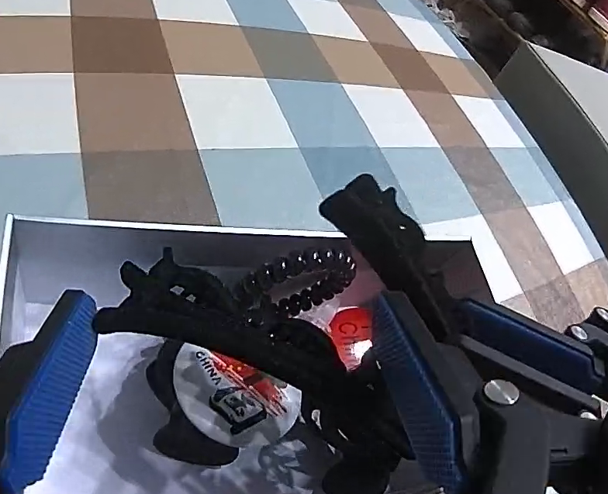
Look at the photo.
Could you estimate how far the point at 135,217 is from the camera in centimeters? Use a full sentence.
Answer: Measured from the camera, the point at 135,217 is 21.1 cm away.
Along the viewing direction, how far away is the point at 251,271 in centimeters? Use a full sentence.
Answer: From the viewpoint of this photo, the point at 251,271 is 16.6 cm away.
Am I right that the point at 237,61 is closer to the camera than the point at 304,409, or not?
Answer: No
